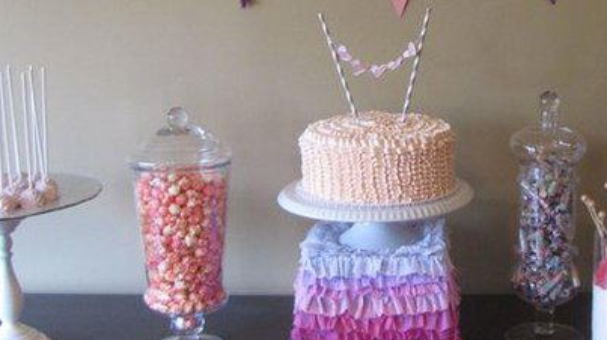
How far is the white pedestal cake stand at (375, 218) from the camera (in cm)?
138.7
